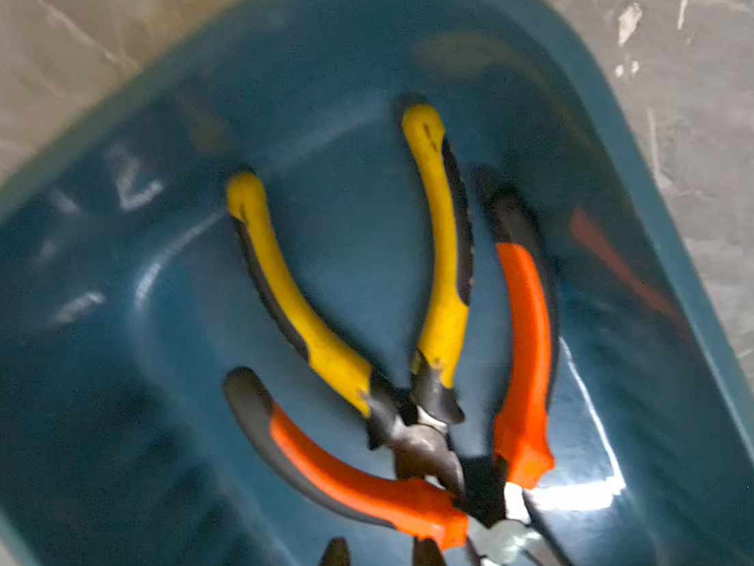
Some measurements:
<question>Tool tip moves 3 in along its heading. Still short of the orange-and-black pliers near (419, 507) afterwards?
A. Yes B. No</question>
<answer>B</answer>
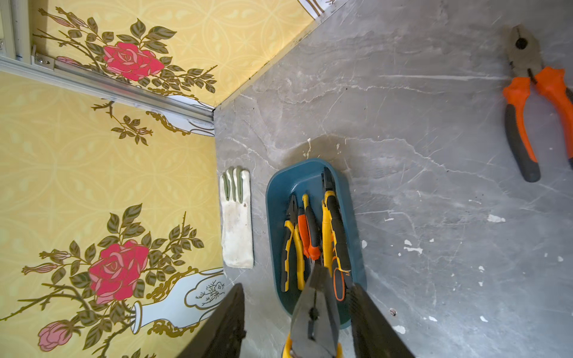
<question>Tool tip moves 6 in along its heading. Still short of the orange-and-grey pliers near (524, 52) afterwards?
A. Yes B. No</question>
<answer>A</answer>
